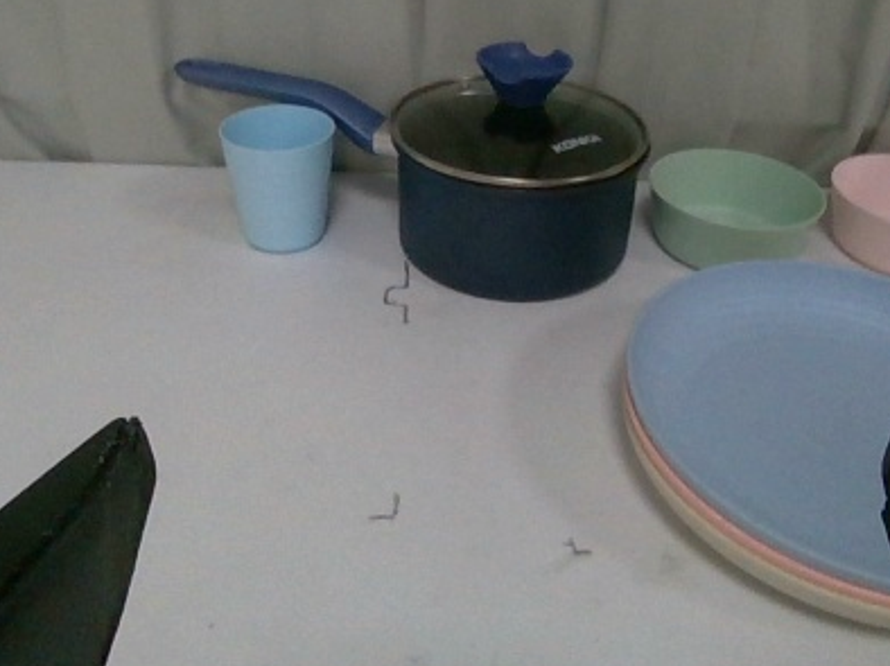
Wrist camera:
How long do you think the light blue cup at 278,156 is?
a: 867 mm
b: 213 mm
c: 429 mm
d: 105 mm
d
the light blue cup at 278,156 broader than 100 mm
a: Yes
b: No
b
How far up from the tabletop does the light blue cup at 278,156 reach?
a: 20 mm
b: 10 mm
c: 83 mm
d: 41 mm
c
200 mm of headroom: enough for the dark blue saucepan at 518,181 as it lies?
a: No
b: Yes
b
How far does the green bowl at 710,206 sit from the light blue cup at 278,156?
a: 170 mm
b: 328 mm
b
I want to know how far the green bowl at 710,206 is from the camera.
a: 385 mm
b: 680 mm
b
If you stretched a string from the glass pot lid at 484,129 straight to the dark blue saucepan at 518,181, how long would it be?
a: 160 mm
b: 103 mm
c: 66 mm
c
